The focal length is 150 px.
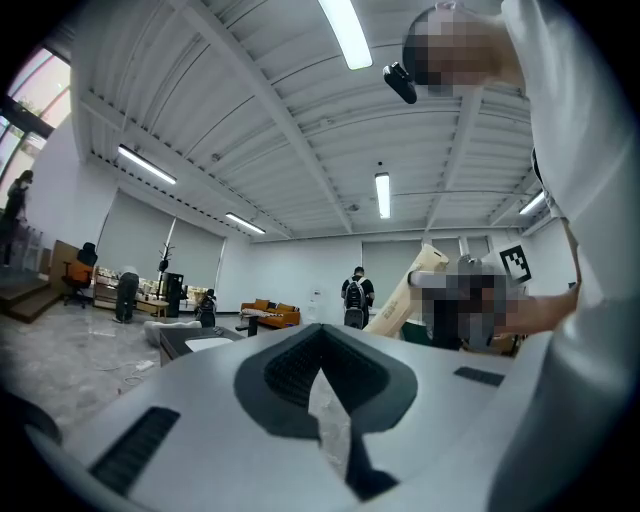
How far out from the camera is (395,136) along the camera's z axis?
145.4 cm

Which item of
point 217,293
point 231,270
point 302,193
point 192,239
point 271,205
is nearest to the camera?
point 302,193

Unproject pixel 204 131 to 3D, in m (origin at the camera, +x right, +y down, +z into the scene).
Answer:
(-1.532, -1.631, 1.371)

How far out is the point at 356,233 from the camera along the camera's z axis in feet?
12.851

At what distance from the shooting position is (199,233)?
3.906 m

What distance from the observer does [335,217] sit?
12.034 feet

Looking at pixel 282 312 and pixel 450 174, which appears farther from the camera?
pixel 282 312

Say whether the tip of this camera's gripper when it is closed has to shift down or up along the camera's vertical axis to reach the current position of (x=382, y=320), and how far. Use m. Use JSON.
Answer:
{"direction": "down", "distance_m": 0.072}

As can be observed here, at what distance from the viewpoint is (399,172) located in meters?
2.025

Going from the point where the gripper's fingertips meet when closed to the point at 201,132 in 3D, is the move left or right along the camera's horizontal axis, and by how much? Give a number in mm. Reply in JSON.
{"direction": "left", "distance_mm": 1596}

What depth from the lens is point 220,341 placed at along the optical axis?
747mm

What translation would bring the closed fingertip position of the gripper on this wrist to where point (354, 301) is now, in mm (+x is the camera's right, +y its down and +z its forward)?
(566, 738, 2303)

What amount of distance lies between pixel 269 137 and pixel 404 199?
2581 mm

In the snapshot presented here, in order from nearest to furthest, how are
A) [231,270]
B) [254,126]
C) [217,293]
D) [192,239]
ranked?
[254,126] → [192,239] → [217,293] → [231,270]

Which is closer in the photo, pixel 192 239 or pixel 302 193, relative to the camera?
pixel 302 193

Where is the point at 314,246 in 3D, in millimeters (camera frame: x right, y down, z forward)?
(-164, -228, 4512)

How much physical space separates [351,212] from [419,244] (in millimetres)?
2021

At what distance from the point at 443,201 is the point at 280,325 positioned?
431.2cm

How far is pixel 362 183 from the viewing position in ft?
7.857

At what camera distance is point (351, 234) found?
3977 mm

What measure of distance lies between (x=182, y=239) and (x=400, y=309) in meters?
5.188

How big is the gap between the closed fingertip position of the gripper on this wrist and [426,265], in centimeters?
23.8

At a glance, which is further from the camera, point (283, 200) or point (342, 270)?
point (342, 270)

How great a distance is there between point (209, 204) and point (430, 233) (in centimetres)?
578.8

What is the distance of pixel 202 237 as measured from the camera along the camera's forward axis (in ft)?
13.124

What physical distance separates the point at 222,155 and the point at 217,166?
1.027 ft

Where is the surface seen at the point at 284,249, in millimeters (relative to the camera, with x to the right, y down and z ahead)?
(-1165, -151, 4881)
